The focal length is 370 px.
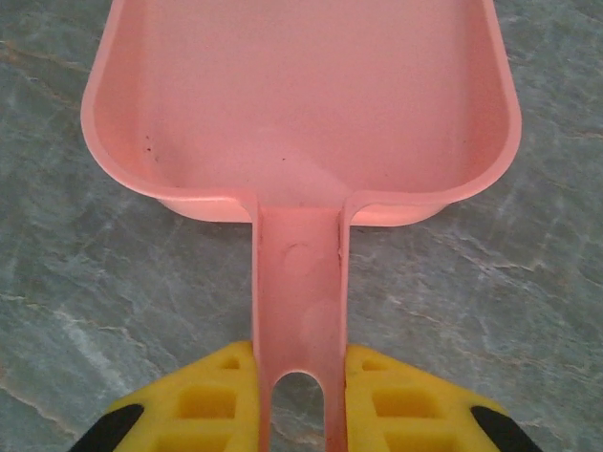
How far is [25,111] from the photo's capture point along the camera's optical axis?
147 millimetres

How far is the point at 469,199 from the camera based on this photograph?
0.151 m

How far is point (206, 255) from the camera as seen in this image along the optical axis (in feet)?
0.465

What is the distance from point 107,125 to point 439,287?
132 millimetres

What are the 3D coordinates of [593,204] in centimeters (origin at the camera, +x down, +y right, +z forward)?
(-0.9, 12.2, 15.3)

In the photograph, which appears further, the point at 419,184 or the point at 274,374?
the point at 419,184

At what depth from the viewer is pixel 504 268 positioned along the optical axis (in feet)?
0.482

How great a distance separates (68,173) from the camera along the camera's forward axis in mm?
144

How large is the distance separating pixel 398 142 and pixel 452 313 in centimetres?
6.9

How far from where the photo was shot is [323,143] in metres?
0.143

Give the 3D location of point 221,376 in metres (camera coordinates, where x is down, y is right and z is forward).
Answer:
(0.030, -0.016, 0.074)

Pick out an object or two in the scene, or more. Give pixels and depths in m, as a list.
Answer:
- flat pink plastic dustpan (302,113): 0.146 m

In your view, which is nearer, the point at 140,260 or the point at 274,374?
the point at 274,374

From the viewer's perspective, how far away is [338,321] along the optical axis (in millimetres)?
93

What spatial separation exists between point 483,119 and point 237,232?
0.098m

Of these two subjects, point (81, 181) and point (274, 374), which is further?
point (81, 181)

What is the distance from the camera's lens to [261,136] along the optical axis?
0.144 m

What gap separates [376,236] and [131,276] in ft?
0.308
